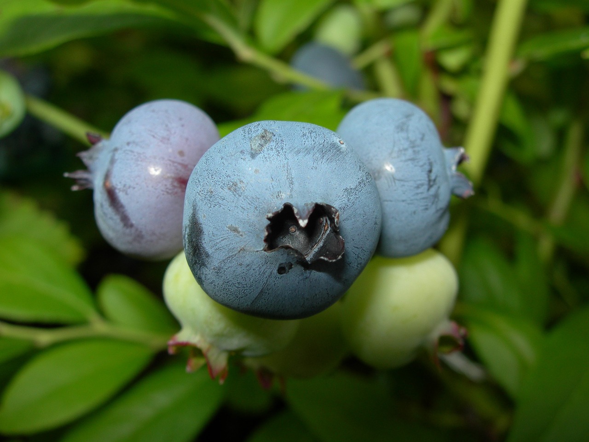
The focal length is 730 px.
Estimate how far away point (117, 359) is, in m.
0.089
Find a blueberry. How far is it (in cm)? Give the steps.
Pixel: (279, 220)
Edge pixels: (214, 298), (343, 142)
Span in pixels = sqrt((343 - 214)**2 + (298 - 142)**2) = 202 px
True span ~ 1.3 cm
Depth = focal length * true span / span in pixels = 730 * 1.3 / 202 = 4.7 cm
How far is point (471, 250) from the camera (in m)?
0.107
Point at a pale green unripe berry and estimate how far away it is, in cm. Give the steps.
Pixel: (217, 322)
Edge pixels: (163, 290), (275, 351)
Span in pixels = sqrt((275 - 163)**2 + (351 - 290)**2) = 128 px
True span ~ 1.0 cm
Depth = focal length * true span / span in pixels = 730 * 1.0 / 128 = 5.7 cm
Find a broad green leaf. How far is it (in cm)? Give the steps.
Pixel: (297, 109)
Edge pixels: (219, 125), (340, 103)
Span in pixels = sqrt((340 - 219)**2 + (125 - 103)**2) = 123 px
True span ~ 1.3 cm
Depth = focal length * true span / span in pixels = 730 * 1.3 / 123 = 7.7 cm
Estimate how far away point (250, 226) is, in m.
0.046
